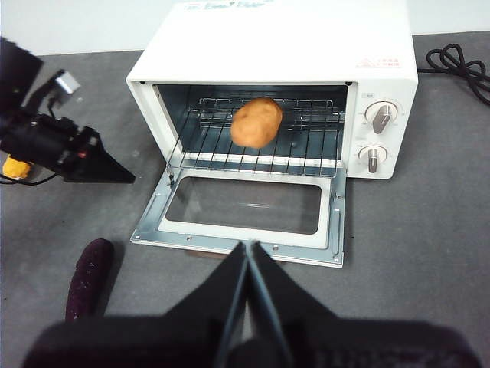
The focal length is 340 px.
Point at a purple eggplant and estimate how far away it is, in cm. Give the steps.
Location: (88, 280)
Opposite edges: (73, 276), (105, 286)
Size in the image = sqrt((105 - 73)^2 + (286 - 276)^2) = 34 px
Actual size ≈ 4.4 cm
Distance from the camera = focal length * actual size / size in the image = 340 * 4.4 / 34 = 44.0 cm
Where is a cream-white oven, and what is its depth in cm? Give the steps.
Location: (291, 46)
Opposite edges: (151, 134), (404, 134)
Size in the image = 404 - 151 = 253 px
Actual size ≈ 36.0 cm
Distance from the camera = focal length * actual size / size in the image = 340 * 36.0 / 253 = 48.4 cm
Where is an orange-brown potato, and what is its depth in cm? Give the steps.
Location: (256, 122)
Opposite edges: (250, 147), (262, 98)
Size in the image = sqrt((262 - 250)^2 + (147 - 98)^2) = 50 px
Actual size ≈ 7.4 cm
Distance from the camera = focal length * actual size / size in the image = 340 * 7.4 / 50 = 50.3 cm
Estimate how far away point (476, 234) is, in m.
0.478
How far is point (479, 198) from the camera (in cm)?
51.3
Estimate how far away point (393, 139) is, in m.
0.457
